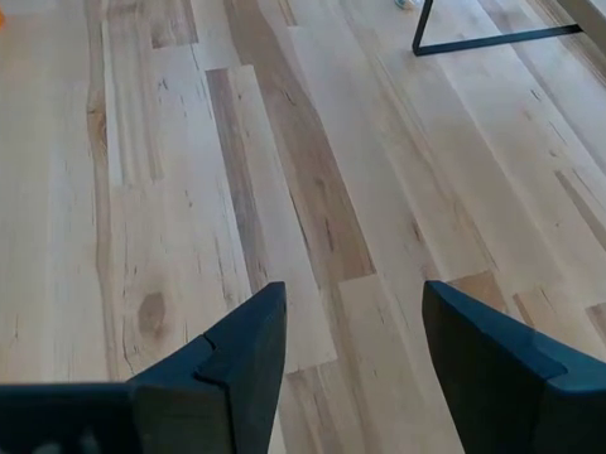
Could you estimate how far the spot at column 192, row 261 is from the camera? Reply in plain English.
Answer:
The depth is 29.1 centimeters.
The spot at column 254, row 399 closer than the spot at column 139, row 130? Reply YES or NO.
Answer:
YES
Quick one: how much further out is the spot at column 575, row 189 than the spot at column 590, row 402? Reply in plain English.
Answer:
27.9 centimeters, approximately.
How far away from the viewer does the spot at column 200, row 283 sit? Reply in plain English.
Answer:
It's about 28.3 centimeters away.
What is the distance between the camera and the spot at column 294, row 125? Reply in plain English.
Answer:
Roughly 35.5 centimeters from the viewpoint.
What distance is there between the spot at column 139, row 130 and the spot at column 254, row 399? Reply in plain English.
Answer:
It comes to 32.2 centimeters.
